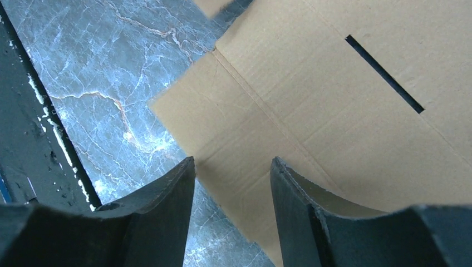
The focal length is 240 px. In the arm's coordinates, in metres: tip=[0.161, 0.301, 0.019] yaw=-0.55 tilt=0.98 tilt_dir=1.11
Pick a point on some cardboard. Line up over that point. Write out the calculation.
Cardboard: at (282, 95)
Going straight down, the gripper lands at: (234, 161)
Offset right in the picture ≈ 0.032 m
Offset up in the picture ≈ 0.042 m
Picture right, in the arm's axes = (cos(yaw), sin(yaw)) = (cos(-0.55), sin(-0.55)) = (0.853, -0.523)
Picture up, in the arm's axes = (-sin(yaw), cos(yaw)) = (0.523, 0.853)
Move = offset right * picture right + offset up * picture up = 0.032 * (0.853, -0.523) + 0.042 * (0.523, 0.853) = (0.049, 0.019) m
Target = tip + move = (0.161, 0.301) + (0.049, 0.019) = (0.210, 0.320) m
Distance to move = sqrt(0.049^2 + 0.019^2) = 0.053 m
Already lined up (within 0.02 m)? 0.053 >= 0.02, so no
